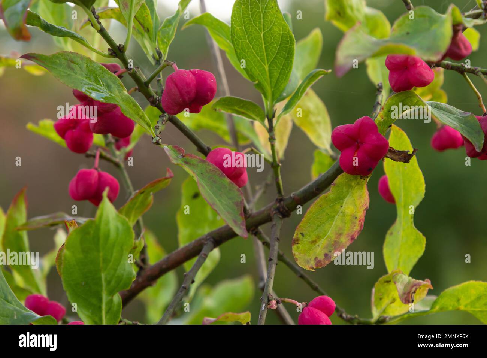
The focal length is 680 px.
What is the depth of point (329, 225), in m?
0.150
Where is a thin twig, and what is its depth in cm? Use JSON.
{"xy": [229, 232], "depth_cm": 16.5}
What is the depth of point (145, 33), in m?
0.157
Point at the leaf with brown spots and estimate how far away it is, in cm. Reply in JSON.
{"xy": [331, 223], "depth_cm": 15.1}
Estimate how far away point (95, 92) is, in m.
0.136
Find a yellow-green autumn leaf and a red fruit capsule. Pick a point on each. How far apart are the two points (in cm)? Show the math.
Yellow-green autumn leaf: at (407, 203), depth: about 16.8 cm
Red fruit capsule: at (359, 146), depth: about 14.5 cm
Offset in the image plane: about 2.0 cm
Depth offset = 16.8 - 14.5 = 2.3 cm
Distance = sqrt(offset in the image plane^2 + depth offset^2) = sqrt(2.0^2 + 2.3^2) = 3.0 cm
